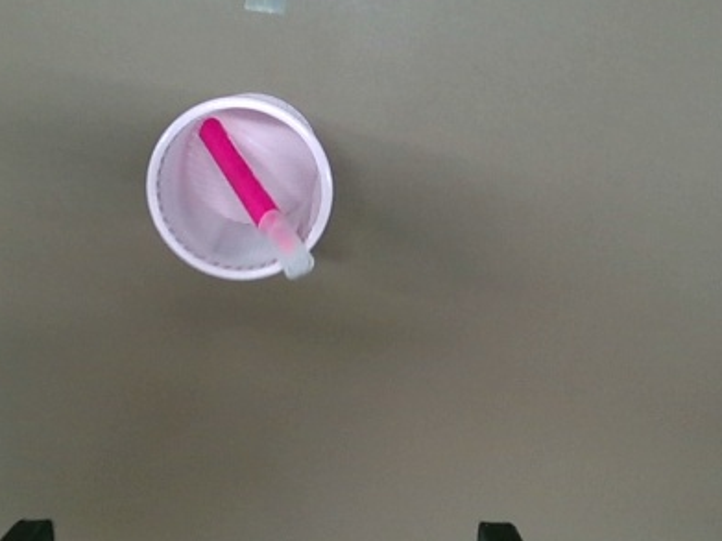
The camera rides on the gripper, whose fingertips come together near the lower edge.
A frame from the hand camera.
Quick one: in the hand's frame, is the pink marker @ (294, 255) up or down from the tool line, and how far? Move 2.0 inches up.
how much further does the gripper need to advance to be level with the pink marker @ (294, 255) 7.4 inches along the approach axis.
